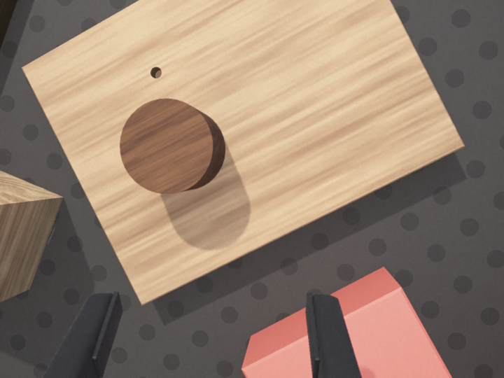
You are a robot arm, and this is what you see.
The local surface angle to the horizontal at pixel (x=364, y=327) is 0°.
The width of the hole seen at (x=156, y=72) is 0.4 centimetres.
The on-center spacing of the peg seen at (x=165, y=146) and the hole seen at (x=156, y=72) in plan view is 2.9 centimetres.
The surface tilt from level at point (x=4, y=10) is 90°.
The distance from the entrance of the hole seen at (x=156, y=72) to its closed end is 0.6 centimetres.
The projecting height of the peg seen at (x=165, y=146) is 2.5 centimetres.
